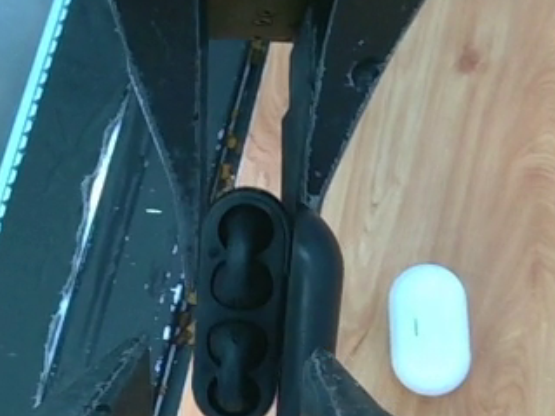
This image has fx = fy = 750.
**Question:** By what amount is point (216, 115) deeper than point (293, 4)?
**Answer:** From the viewpoint, point (216, 115) is farther than point (293, 4) by approximately 242 mm.

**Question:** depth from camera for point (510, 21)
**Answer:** The depth of point (510, 21) is 442 mm.

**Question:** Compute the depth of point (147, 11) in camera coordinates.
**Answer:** Along the camera's viewing axis, point (147, 11) is 162 mm out.

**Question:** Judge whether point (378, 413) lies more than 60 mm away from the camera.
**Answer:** yep

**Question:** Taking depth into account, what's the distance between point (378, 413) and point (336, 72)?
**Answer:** The direct distance between point (378, 413) and point (336, 72) works out to 96 mm.

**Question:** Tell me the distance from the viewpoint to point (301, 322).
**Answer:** The range from the camera to point (301, 322) is 184 mm.

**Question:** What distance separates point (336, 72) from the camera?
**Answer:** The depth of point (336, 72) is 179 mm.

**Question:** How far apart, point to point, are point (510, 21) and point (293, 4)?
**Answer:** The 3D distance between point (510, 21) and point (293, 4) comes to 275 mm.

